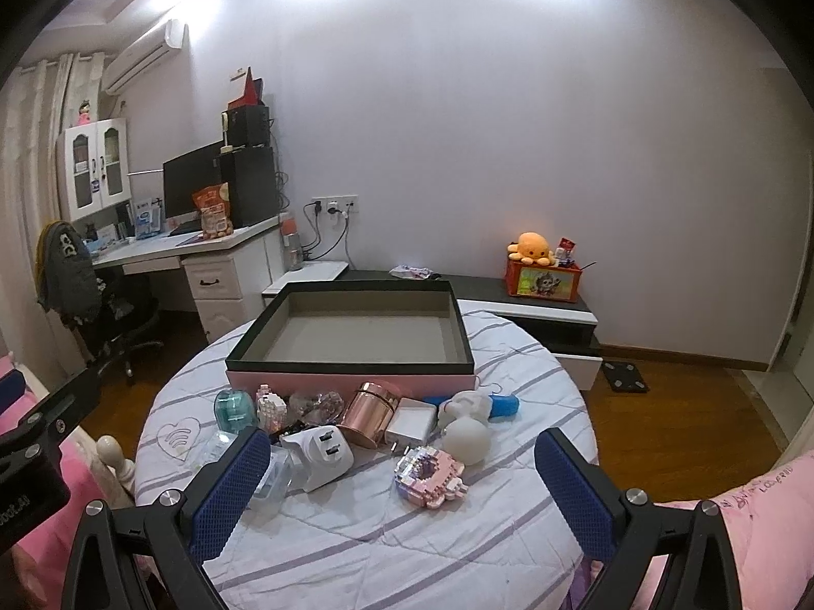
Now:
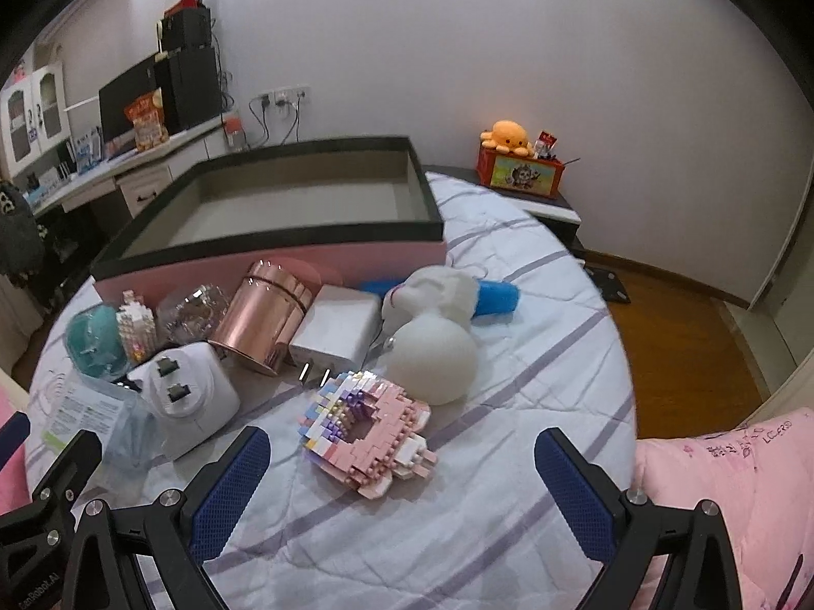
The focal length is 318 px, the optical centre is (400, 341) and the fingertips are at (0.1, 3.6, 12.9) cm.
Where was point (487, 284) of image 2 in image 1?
[499, 398]
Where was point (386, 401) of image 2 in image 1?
[442, 460]
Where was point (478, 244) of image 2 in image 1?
[497, 368]
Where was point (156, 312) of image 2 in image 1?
[288, 402]
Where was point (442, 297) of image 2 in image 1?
[472, 408]
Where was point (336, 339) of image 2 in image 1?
[412, 429]
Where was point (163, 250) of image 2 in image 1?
[287, 362]
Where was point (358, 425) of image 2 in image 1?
[427, 472]
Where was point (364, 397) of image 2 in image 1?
[430, 458]
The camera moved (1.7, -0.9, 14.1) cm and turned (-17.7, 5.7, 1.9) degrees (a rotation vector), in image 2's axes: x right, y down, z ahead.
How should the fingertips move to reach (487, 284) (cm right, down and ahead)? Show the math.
In image 1: (499, 398)
Lens distortion: too large to triangulate
Depth ~ 19.6 cm
Right of the camera ~ 5.6 cm
Down from the camera ~ -3.7 cm
From the fingertips = (right, down, depth) - fingertips = (5.6, -3.7, 19.6) - (0.1, 3.6, 12.9) = (5.5, -7.3, 6.7) cm
Between the fingers? no
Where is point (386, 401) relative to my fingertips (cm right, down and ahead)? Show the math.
In image 1: (442, 460)
Lens distortion: too large to triangulate
Depth ~ 13.8 cm
Right of the camera = (x - centre x) * depth / focal length = (386 - 400) * 13.8 / 318 = -0.6 cm
Down from the camera = (y - centre y) * depth / focal length = (401 - 341) * 13.8 / 318 = 2.6 cm
From the fingertips = (right, down, depth) - fingertips = (-0.6, 2.6, 13.8) - (0.1, 3.6, 12.9) = (-0.7, -1.0, 0.9) cm
Between the fingers? maybe
